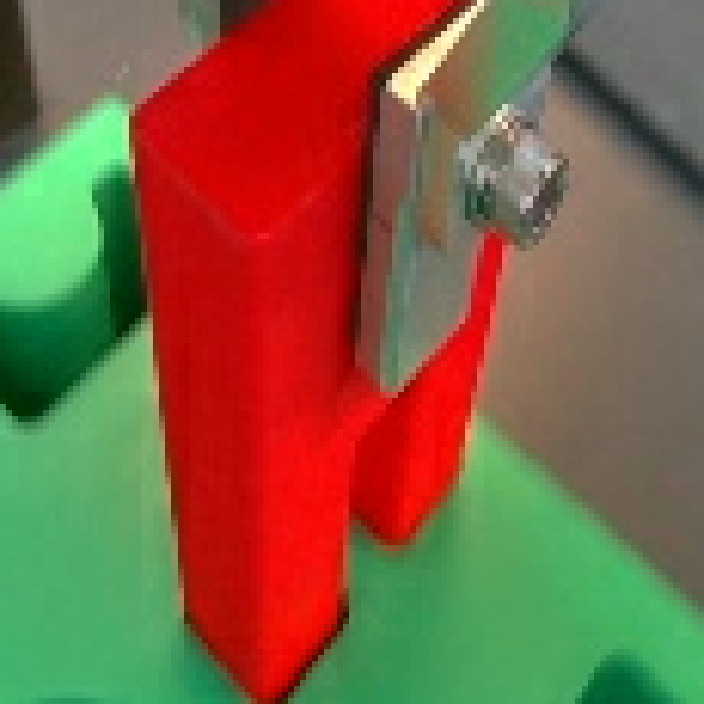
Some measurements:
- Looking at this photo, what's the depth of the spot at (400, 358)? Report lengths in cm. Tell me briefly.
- It's roughly 13.6cm from the lens.
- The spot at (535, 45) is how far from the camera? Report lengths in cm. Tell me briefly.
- It's roughly 10.9cm from the lens.
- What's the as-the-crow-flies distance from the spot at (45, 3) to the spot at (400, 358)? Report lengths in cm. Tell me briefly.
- Close to 28.9cm.
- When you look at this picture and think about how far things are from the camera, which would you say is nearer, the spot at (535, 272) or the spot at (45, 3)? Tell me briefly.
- The nearer one is the spot at (535, 272).
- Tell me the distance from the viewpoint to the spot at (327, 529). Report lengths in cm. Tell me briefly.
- The spot at (327, 529) sits about 16.8cm away.
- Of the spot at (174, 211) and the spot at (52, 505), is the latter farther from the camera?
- yes
